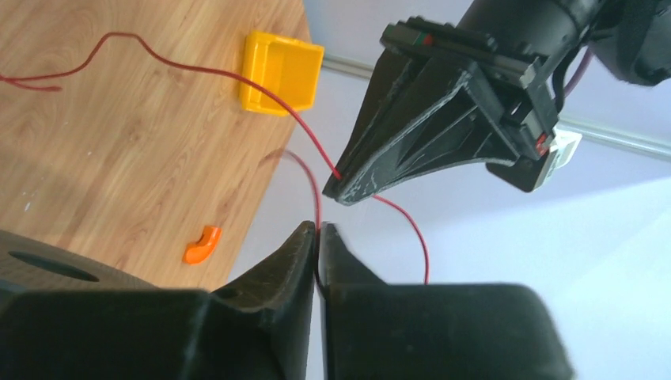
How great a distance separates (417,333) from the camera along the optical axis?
0.03m

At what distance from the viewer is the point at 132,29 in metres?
0.34

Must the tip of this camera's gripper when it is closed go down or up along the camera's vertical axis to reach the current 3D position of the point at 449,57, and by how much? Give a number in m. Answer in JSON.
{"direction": "up", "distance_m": 0.076}

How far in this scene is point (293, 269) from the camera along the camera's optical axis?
3.54 inches

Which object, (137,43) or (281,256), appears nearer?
(281,256)

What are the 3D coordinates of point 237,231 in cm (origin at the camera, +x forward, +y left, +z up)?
(72.8, 20.2, -9.3)

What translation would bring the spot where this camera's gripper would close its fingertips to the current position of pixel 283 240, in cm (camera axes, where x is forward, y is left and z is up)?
(62.2, 10.4, -10.0)

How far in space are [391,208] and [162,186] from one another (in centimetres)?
48.3

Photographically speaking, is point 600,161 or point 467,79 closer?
point 467,79

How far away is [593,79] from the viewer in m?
0.65

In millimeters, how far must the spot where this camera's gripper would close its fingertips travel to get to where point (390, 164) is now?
52

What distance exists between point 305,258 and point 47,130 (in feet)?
1.04

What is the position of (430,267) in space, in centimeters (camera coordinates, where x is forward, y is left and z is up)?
(72.5, -21.0, -16.9)

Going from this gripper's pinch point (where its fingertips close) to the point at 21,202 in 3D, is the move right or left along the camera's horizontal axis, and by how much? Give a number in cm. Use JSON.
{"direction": "left", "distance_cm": 26.4}

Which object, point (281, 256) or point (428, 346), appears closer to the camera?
point (428, 346)

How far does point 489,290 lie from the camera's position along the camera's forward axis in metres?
0.03

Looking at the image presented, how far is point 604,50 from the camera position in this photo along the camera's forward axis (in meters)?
0.20

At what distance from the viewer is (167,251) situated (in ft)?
1.69

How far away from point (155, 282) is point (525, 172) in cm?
50.9

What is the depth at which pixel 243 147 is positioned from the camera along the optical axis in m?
0.64

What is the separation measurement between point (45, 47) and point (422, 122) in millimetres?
306

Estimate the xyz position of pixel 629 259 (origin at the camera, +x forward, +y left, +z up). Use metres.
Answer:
(0.696, -0.616, -0.147)

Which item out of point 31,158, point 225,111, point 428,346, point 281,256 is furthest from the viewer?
point 225,111

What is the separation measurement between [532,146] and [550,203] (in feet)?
2.18

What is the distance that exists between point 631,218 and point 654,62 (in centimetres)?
70.9

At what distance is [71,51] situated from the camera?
292 millimetres

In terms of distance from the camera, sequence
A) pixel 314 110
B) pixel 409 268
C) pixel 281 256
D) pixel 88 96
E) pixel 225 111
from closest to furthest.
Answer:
pixel 281 256 < pixel 88 96 < pixel 225 111 < pixel 409 268 < pixel 314 110
